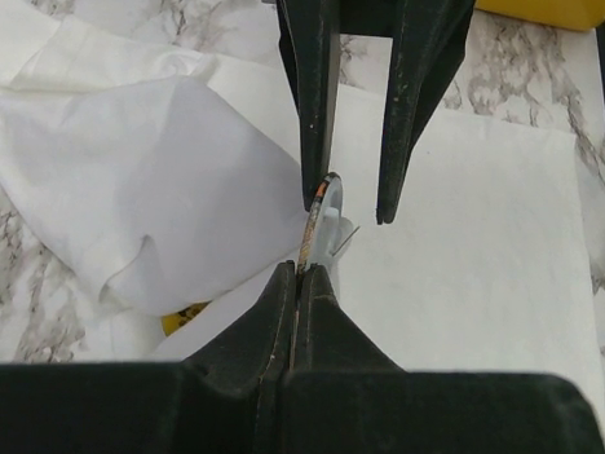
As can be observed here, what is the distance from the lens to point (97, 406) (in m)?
0.033

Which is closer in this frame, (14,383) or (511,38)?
(14,383)

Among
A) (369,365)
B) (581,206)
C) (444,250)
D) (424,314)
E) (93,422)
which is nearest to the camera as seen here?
(93,422)

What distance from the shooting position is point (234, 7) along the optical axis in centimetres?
49.9

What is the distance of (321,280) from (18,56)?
1.361ft

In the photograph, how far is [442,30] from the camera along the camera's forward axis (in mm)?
138

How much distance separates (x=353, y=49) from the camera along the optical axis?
0.511 m

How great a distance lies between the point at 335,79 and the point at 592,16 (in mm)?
557

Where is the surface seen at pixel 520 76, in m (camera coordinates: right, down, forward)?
(0.243, -0.168, 0.549)

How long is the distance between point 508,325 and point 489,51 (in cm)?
31.1

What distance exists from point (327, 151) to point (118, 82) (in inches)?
13.57

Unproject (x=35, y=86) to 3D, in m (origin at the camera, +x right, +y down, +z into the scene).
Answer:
(-0.220, -0.116, 0.421)

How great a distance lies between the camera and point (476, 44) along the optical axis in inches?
21.77

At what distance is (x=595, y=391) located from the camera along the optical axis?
42.2 cm

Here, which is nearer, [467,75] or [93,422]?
[93,422]

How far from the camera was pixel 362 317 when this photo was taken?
40.4cm

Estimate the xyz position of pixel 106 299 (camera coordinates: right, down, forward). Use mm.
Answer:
(-140, 52, 369)

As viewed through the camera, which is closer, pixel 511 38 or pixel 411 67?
pixel 411 67

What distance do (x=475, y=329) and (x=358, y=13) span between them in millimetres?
315

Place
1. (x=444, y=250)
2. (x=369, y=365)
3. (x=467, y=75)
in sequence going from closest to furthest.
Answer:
(x=369, y=365), (x=444, y=250), (x=467, y=75)

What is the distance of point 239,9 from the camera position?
49.9cm

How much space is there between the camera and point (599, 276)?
0.470 metres

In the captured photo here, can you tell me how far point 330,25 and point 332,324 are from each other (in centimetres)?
8.4
